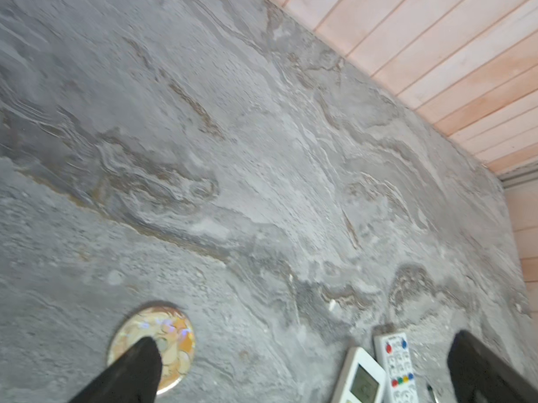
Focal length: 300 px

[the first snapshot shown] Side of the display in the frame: right.
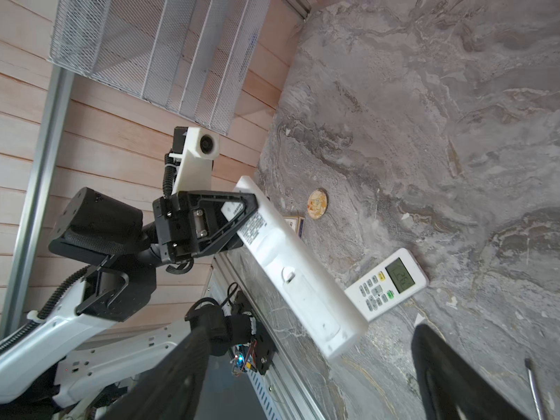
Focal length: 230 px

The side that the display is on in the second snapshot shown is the right.
